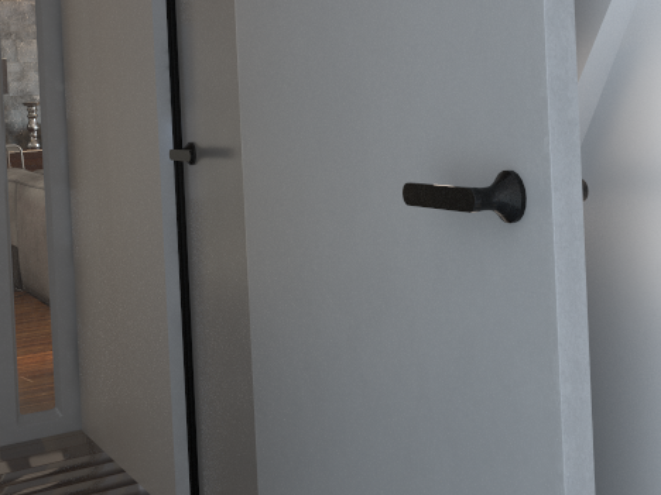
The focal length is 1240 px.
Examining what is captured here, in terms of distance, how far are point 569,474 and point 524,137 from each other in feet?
1.21

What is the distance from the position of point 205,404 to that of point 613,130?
1.95 meters

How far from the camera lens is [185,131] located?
10.6 ft

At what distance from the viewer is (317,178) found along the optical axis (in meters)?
1.89

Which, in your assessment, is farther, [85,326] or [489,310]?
[85,326]

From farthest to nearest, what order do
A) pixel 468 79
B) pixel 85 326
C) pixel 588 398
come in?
pixel 85 326
pixel 468 79
pixel 588 398

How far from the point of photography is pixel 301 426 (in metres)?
2.03

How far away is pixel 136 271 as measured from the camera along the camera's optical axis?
11.7ft

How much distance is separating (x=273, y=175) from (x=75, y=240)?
2323 millimetres

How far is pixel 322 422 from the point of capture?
6.41 ft

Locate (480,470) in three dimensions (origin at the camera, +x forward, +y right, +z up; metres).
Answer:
(1.53, 0.18, -0.27)

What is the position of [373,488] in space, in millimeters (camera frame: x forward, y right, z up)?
(1808, 62, -341)

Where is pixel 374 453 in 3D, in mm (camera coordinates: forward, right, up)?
(1793, 64, -289)

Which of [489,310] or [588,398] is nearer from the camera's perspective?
[588,398]

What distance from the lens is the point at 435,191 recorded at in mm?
1442

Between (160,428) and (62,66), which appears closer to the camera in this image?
(160,428)

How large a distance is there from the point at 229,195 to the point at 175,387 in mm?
641

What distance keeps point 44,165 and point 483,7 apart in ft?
10.00

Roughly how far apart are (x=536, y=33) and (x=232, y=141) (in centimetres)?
165

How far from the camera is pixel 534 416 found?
1405mm

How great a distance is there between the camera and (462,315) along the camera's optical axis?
1.53 metres

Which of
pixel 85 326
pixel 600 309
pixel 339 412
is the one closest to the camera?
pixel 600 309

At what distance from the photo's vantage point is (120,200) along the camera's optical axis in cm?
366
